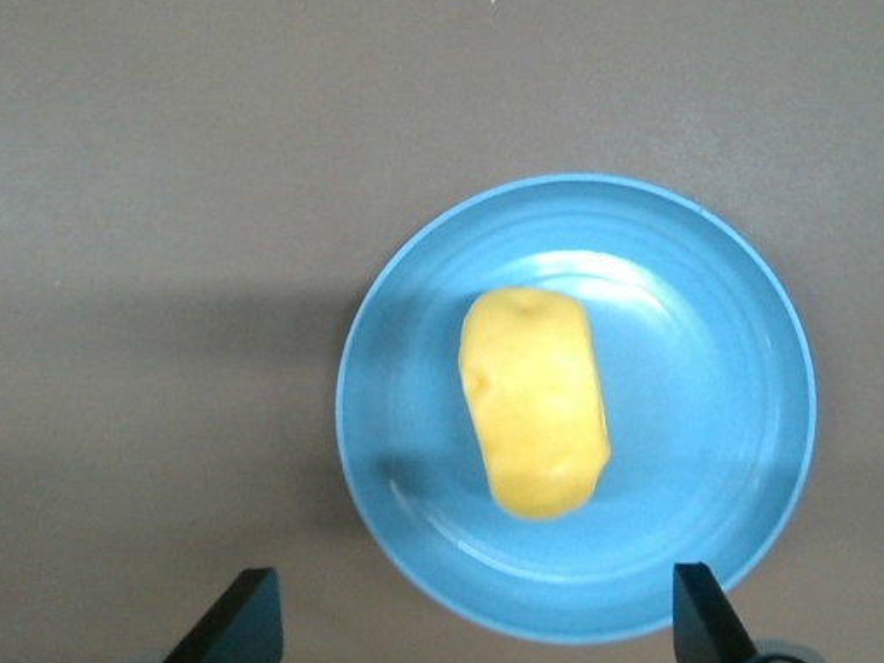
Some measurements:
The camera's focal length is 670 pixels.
Find the offset of the yellow potato from the fingertip point, expressed in the gripper frame. 0.5 inches to the right, 1.7 inches up and 3.5 inches forward.
Compute the displacement from the fingertips to the light-blue plate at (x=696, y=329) in the end-effector frame. 3.4 inches to the right, 1.9 inches up and 5.0 inches forward.
